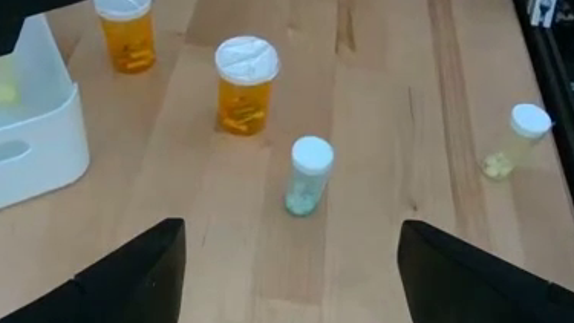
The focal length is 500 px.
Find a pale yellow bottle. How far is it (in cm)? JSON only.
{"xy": [528, 118], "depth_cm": 34.3}
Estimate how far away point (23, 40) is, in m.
0.437
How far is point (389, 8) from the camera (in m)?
0.512
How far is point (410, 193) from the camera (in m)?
0.375
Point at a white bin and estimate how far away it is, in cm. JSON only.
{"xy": [5, 153], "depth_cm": 30.5}
